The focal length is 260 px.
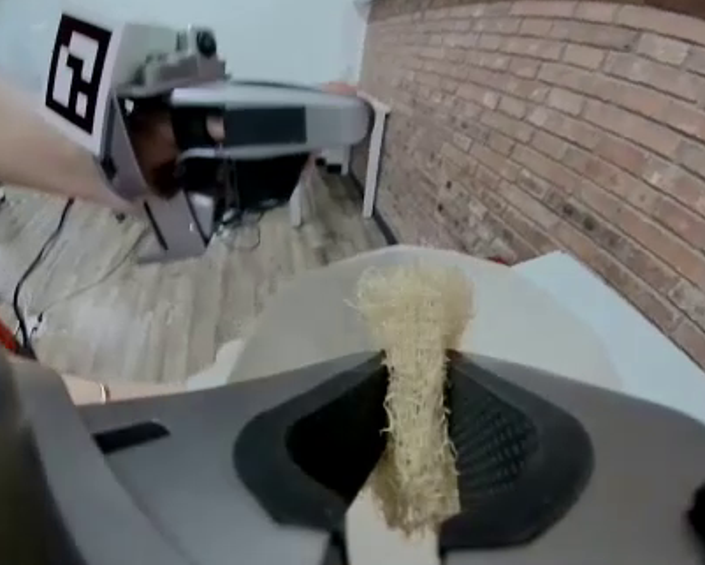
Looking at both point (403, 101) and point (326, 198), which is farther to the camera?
point (326, 198)

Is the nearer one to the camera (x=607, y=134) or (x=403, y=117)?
(x=607, y=134)

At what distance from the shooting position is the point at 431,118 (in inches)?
39.53

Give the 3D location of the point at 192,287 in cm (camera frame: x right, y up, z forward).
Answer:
(-85.1, -5.4, 139.8)

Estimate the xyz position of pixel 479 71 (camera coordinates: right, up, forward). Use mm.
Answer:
(411, 722, 658)

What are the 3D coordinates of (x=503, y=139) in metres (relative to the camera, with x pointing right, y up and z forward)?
(0.461, 0.435, 0.653)

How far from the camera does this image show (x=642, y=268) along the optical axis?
36.3 cm

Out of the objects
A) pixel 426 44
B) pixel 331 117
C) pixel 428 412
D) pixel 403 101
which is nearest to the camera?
pixel 428 412

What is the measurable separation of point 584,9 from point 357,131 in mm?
761

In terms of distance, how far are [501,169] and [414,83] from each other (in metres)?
0.771

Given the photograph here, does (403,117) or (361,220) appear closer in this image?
(403,117)

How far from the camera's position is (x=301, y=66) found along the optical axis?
171.5 centimetres

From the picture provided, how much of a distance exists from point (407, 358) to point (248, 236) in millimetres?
1775

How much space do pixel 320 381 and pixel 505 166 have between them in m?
0.851

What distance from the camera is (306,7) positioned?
55.25 inches

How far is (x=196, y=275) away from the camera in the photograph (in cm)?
145.5

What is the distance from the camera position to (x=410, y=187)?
133.4cm

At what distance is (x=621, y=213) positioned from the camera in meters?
0.380

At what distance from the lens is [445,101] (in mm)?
880

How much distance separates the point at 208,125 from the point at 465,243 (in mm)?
1005

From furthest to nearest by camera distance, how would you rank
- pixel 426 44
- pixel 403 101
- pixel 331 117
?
pixel 403 101 → pixel 426 44 → pixel 331 117

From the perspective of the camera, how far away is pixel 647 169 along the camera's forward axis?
0.293 meters

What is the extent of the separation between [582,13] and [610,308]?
702 millimetres
